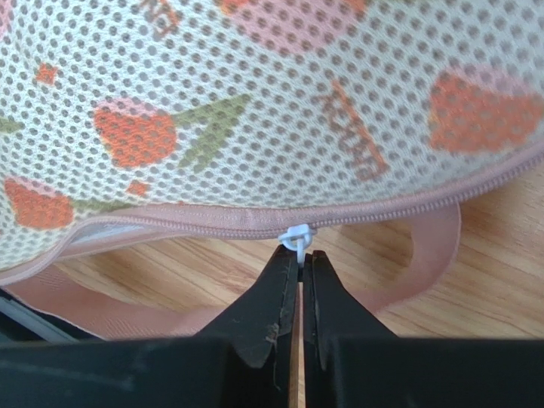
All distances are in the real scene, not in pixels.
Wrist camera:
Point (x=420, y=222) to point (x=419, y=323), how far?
Straight-line distance, point (x=420, y=222) to point (x=419, y=323): 38 millimeters.
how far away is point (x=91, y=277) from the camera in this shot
Along the camera's viewing axis, point (x=91, y=277) is 226 millimeters out.
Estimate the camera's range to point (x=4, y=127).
Along the camera's viewing axis, point (x=4, y=127) is 138 millimeters out.
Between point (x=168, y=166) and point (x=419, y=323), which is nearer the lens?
Of point (x=419, y=323) and point (x=168, y=166), the lower depth value goes to point (x=168, y=166).
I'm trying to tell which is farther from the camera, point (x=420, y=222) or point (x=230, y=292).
Between point (x=420, y=222) and point (x=230, y=292), the one lying at greater depth is point (x=230, y=292).
